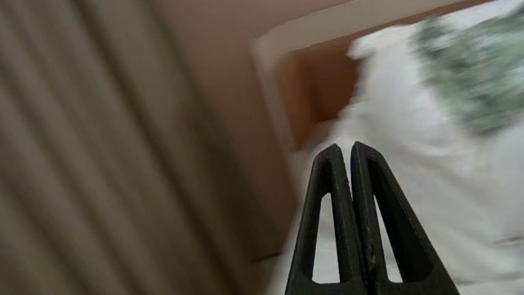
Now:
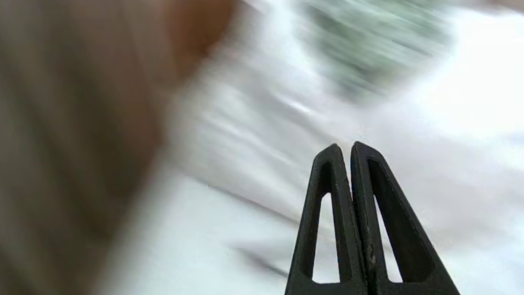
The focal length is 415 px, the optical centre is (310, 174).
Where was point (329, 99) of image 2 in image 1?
[451, 133]
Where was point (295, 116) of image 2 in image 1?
[418, 158]
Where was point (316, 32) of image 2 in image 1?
[429, 70]
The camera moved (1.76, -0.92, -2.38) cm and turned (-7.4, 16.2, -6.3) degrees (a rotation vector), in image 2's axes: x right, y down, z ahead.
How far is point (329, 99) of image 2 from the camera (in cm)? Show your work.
In image 1: (451, 133)
Lens distortion: small
With the camera's turn undone = (451, 133) rotated by (7.4, -16.2, 6.3) degrees = (336, 90)
Disparity in y = 90 - 99 = -9 px, too small to triangulate
Depth by eye ~ 89.3 cm
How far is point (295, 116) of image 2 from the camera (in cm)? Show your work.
In image 1: (418, 158)
Lens distortion: small
With the camera's turn undone = (418, 158) rotated by (7.4, -16.2, 6.3) degrees = (303, 110)
Disparity in x = 303 - 295 = 8 px, too small to triangulate
Depth by eye ~ 90.7 cm
